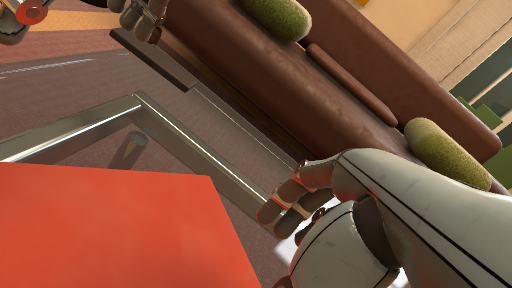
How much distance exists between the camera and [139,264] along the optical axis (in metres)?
0.223

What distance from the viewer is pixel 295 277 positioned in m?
0.108

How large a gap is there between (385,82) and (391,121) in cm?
35.2

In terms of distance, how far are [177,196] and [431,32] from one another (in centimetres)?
363.7

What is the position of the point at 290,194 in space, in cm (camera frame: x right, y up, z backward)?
(2.5, -3.6, -21.7)

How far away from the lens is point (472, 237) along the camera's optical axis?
61mm

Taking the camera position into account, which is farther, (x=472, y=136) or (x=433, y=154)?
(x=472, y=136)

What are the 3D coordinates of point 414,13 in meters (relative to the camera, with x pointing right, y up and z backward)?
(1.696, 1.396, -3.228)

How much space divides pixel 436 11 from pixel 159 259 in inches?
151.29

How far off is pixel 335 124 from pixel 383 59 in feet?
2.683

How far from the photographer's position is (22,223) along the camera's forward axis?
19.4 centimetres

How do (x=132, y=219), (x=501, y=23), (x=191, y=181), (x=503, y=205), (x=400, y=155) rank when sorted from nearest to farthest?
(x=503, y=205) → (x=132, y=219) → (x=191, y=181) → (x=400, y=155) → (x=501, y=23)

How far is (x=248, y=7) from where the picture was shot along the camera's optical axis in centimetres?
146.4

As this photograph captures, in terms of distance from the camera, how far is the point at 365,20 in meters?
1.896

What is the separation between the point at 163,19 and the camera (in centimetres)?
29.5

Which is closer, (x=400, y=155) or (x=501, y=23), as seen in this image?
(x=400, y=155)

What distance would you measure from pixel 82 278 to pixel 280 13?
4.672 feet

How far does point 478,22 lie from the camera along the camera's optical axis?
3049 mm

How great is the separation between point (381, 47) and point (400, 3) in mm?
1762

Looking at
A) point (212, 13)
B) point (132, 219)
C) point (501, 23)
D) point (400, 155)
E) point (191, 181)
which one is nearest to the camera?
point (132, 219)

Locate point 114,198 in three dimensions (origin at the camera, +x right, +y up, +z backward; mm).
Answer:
(-117, -45, -250)

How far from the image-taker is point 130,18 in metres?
0.292

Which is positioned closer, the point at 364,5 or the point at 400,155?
the point at 400,155
